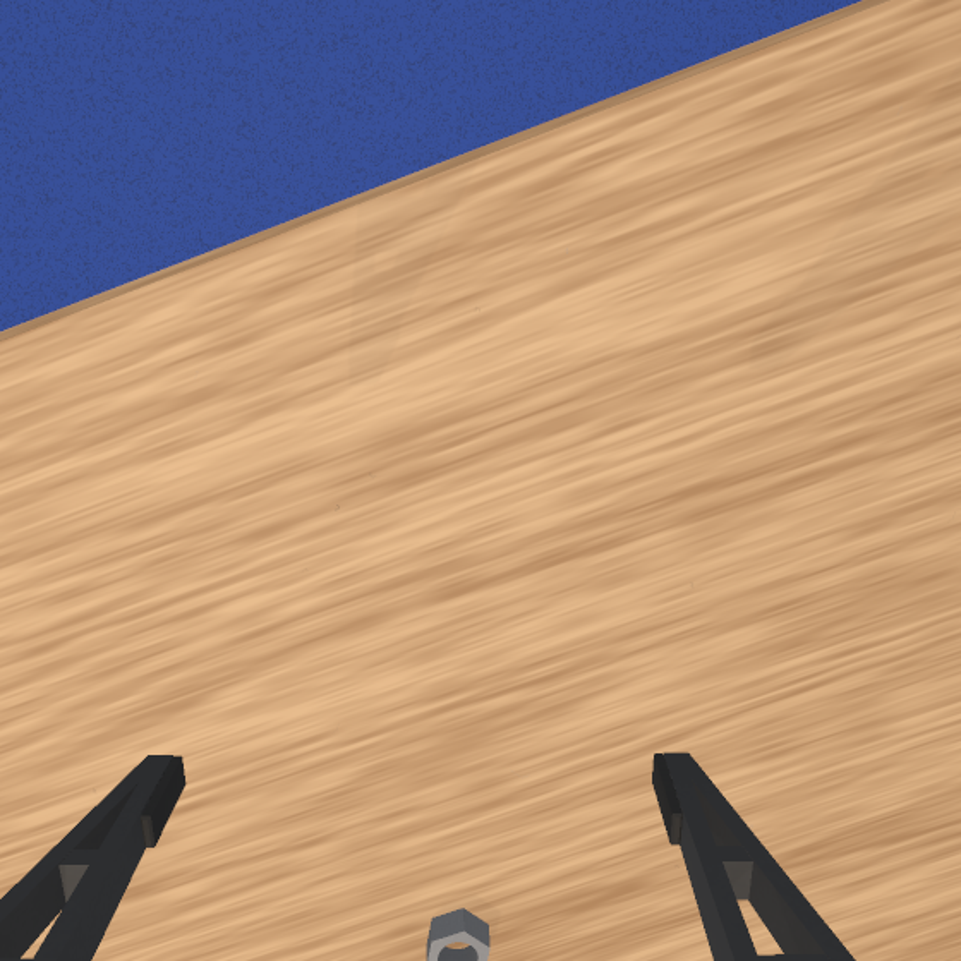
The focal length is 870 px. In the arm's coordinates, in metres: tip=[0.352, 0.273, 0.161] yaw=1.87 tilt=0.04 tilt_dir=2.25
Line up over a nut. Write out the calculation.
Nut: at (459, 930)
Where the gripper would land: (426, 575)
Gap right in the image ≈ 0.007 m
Gap up in the image ≈ -0.099 m
Image right, in the arm's axes = (cos(yaw), sin(yaw)) = (cos(1.87), sin(1.87)) = (-0.295, 0.956)
Image up, in the arm's axes = (-sin(yaw), cos(yaw)) = (-0.956, -0.295)
Move = gap right × image right + gap up × image up = 0.007 × (-0.295, 0.956) + (-0.099) × (-0.956, -0.295) = (0.093, 0.036) m
New position = tip + move = (0.352, 0.273) + (0.093, 0.036) = (0.445, 0.309) m
Length of the move = √(0.093² + 0.036²) = 0.100 m
Lined up before the move (within 0.02 m)? 0.100 ≥ 0.02, so no
